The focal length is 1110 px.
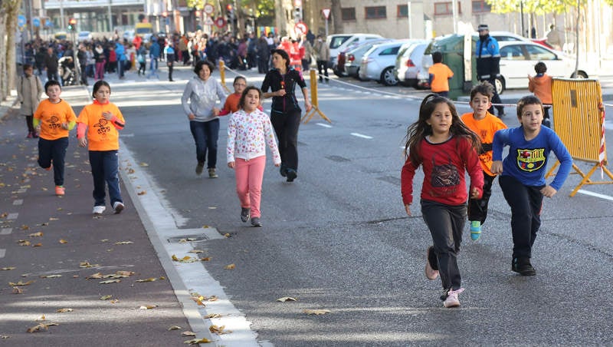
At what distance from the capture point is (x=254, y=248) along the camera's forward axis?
9625 millimetres

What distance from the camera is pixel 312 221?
11.0 metres

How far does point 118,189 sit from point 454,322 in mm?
6316

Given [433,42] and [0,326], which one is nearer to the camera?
[0,326]

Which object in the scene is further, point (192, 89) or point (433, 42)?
point (433, 42)

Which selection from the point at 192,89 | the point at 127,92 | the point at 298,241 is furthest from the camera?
the point at 127,92

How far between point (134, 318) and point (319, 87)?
3262 cm

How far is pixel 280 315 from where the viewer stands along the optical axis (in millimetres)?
7043

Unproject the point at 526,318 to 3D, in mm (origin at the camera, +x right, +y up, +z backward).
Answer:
(1322, -867, -6641)

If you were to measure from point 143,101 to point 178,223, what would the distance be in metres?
24.0

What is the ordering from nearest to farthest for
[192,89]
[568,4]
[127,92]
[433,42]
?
[192,89]
[433,42]
[127,92]
[568,4]

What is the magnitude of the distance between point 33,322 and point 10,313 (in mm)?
387

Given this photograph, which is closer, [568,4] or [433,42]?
[433,42]

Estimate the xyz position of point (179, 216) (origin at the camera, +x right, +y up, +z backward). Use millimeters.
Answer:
(-1346, -459, -11742)

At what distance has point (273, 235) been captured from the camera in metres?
10.3

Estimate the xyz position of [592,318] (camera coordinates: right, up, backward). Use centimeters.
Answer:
(170, -86, -657)

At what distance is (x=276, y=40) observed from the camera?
5838 centimetres

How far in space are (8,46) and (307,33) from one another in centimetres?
1820

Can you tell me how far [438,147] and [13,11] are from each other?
37.2 m

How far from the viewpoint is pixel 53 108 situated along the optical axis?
14.0m

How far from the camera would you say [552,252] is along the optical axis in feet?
28.7

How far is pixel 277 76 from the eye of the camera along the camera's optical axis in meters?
14.6

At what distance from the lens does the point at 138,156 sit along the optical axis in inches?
742
